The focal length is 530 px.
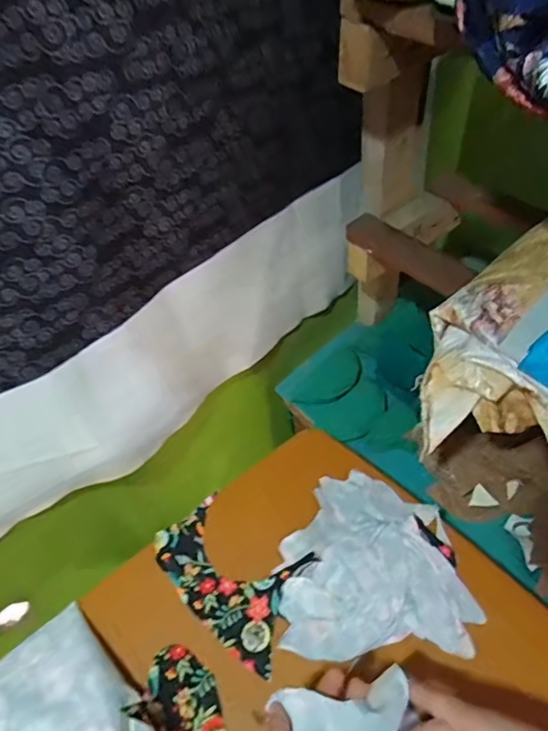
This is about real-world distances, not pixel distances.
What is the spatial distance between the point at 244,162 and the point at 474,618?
1.744 ft

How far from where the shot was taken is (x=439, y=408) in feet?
1.741

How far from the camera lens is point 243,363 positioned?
806mm

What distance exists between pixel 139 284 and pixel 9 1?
0.902 feet

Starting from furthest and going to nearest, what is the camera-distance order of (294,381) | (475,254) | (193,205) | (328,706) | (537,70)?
(475,254)
(294,381)
(193,205)
(328,706)
(537,70)

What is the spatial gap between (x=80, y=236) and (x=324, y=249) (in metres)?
0.413

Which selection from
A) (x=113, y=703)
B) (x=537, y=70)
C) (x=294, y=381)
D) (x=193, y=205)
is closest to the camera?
(x=537, y=70)

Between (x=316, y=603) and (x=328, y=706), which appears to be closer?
(x=328, y=706)

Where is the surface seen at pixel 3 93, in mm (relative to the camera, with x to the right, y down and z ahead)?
(-198, -199, 389)

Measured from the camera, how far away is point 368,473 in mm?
633

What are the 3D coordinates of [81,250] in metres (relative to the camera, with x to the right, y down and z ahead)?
(-0.183, -0.109, 0.507)

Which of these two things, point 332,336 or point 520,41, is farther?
point 332,336

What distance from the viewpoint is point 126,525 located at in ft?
2.921

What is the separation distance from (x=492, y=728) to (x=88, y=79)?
1.848 feet

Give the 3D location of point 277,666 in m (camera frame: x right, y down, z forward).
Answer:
(0.003, 0.283, 0.502)

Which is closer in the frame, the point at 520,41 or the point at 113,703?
the point at 520,41

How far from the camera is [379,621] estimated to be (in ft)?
1.672

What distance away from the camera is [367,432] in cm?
77.5

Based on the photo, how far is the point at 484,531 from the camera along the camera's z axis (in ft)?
2.163

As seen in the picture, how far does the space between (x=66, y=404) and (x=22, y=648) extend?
0.251 m

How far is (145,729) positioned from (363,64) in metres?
0.614

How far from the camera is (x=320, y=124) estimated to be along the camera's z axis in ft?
2.051

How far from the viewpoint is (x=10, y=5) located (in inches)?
14.49
